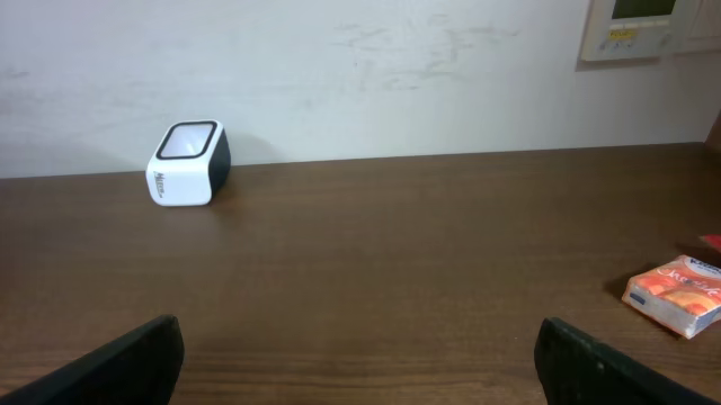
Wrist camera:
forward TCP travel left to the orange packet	16.4 centimeters.
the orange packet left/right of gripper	Right.
